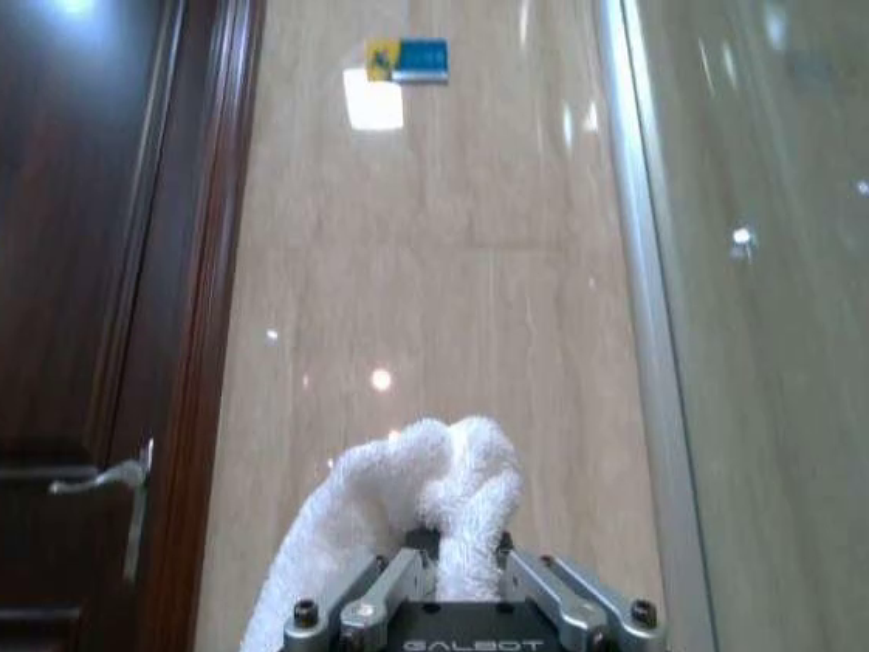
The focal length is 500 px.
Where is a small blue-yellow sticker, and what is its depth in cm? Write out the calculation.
Pixel: (400, 61)
Edges: (366, 60), (446, 60)
Size in the image = 446 − 366 = 80 px
Physical size ≈ 11.8 cm
Distance from the camera = focal length × physical size ÷ size in the image = 500 × 11.8 ÷ 80 = 73.8 cm
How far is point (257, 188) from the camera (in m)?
0.67
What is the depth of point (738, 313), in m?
0.59
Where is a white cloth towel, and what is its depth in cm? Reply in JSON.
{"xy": [448, 479], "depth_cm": 19.6}
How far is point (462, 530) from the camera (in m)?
0.18
